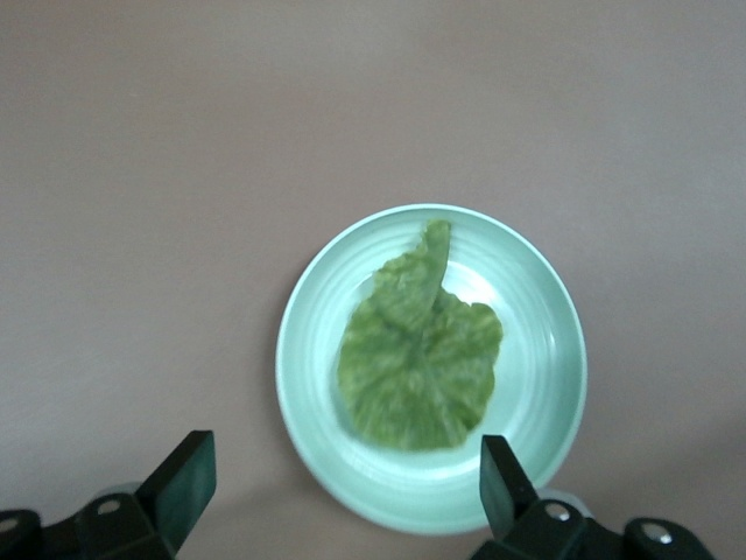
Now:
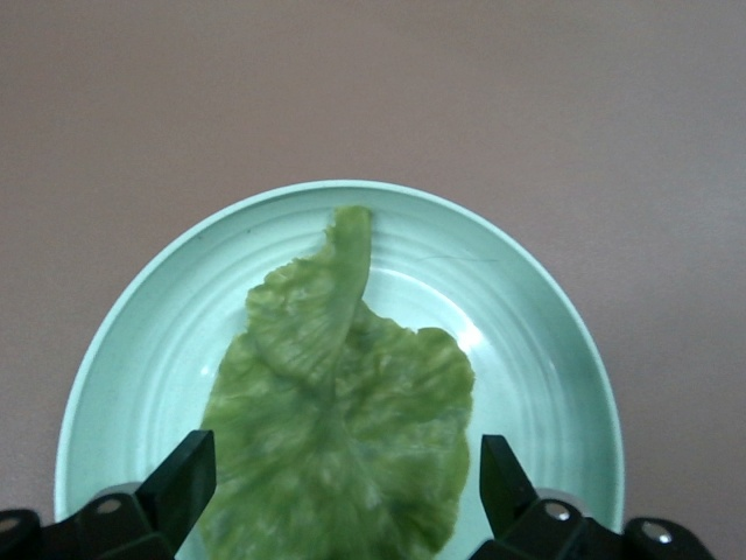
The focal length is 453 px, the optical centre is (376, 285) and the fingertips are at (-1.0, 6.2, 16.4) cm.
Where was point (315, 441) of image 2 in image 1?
[407, 364]
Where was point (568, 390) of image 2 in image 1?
[558, 347]
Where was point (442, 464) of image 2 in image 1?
[478, 385]
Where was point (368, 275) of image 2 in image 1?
[446, 267]
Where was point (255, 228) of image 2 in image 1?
[377, 229]
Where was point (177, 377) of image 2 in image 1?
[327, 319]
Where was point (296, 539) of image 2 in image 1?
[392, 416]
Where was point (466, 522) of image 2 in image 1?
[489, 419]
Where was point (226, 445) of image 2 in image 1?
[357, 361]
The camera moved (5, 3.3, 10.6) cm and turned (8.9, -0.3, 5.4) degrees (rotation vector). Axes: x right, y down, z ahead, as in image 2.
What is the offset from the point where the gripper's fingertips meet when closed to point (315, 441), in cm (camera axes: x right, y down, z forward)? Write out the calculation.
In image 1: (407, 364)
Lens distortion: small
With the camera's turn undone = (407, 364) rotated by (-8.9, 0.3, -5.4) degrees = (422, 436)
Parallax in x = 422 - 315 = 107 px
Pixels from centre = 422 - 376 = 46 px
Depth = (focal length * move right - pixels from centre * move ahead) / parallax = (453 * 5 - 46 * 10.6) / 107 = (2265 - 487.6) / 107 = 1777.4 / 107 = 16.6 cm
Right of the camera = (x - centre x) * depth / focal length = (315 - 376) * 16.6 / 453 = -2.2 cm
Down from the camera = (y - centre y) * depth / focal length = (441 - 285) * 16.6 / 453 = 5.7 cm
From the fingertips = (right, down, depth) - fingertips = (-2.2, 5.7, 16.6) - (-1.0, 6.2, 16.4) = (-1.2, -0.5, 0.2) cm
If I closed now, would that point be between the fingertips? yes
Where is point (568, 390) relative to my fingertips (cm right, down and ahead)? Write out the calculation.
In image 1: (558, 347)
Lens distortion: small
With the camera's turn undone = (558, 347) rotated by (-8.9, 0.3, -5.4) degrees = (575, 403)
Parallax in y = 403 - 390 = 13 px
Pixels from centre = 403 - 285 = 118 px
Depth = (focal length * move down - pixels from centre * move ahead) / parallax = (453 * 3.3 - 118 * 10.6) / 13 = (1494.9 - 1250.8) / 13 = 244.1 / 13 = 18.8 cm
Right of the camera = (x - centre x) * depth / focal length = (568 - 376) * 18.8 / 453 = 8.0 cm
Down from the camera = (y - centre y) * depth / focal length = (390 - 285) * 18.8 / 453 = 4.4 cm
From the fingertips = (right, down, depth) - fingertips = (8.0, 4.4, 18.8) - (-1.0, 6.2, 16.4) = (9.0, -1.8, 2.4) cm
If I closed now, would that point be between the fingertips? no
